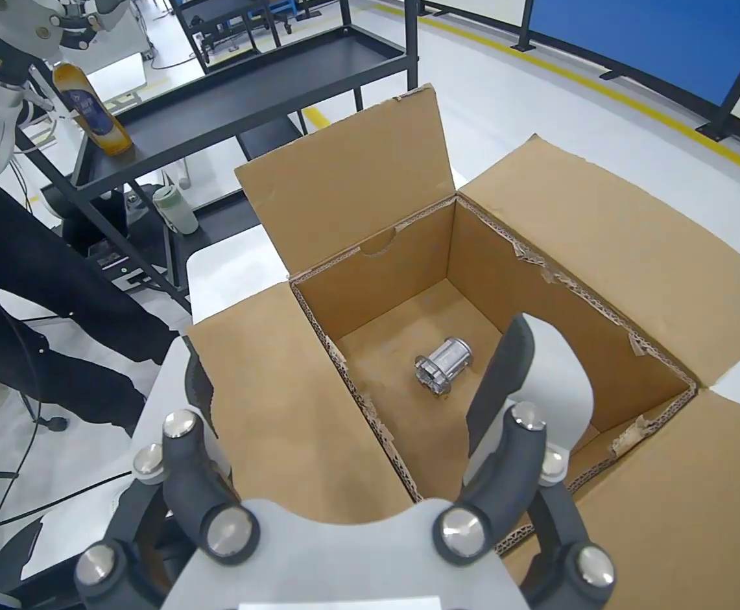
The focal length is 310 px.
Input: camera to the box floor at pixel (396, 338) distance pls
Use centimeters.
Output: 45.2 cm.
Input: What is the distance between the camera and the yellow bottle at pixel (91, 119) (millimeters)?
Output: 585 mm.
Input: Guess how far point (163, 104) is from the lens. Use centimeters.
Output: 73.9 cm.
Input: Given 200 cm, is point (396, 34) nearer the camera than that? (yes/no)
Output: No.
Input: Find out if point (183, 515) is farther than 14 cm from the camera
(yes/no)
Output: No.
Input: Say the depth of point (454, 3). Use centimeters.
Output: 243.7 cm.
